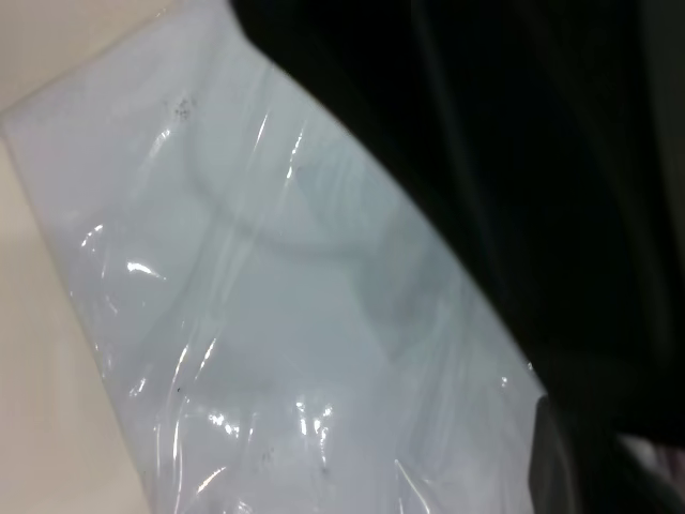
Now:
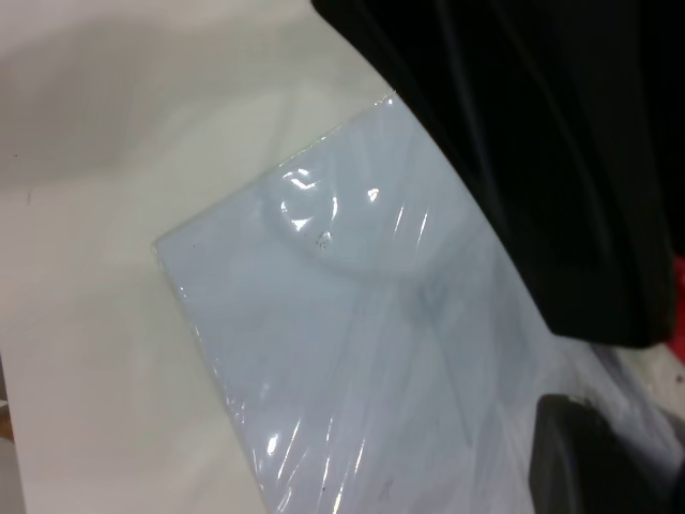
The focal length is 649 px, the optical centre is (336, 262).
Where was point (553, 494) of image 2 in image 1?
on the gripper
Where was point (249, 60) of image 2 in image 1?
out of view
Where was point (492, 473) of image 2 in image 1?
[503, 474]
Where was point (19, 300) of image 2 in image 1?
out of view
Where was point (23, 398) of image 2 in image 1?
out of view
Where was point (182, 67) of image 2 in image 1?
out of view
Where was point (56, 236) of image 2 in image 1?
out of view
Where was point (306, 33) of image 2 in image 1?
out of view
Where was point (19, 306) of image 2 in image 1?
out of view
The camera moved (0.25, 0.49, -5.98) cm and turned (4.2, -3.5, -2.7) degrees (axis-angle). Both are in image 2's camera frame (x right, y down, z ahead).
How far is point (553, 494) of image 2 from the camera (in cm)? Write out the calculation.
Match in image 1: it moves with the camera, so can't triangulate
Estimated depth ≈ 11.5 cm
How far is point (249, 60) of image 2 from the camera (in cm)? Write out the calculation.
Match in image 1: out of view, so can't triangulate
Estimated depth ≈ 40.3 cm
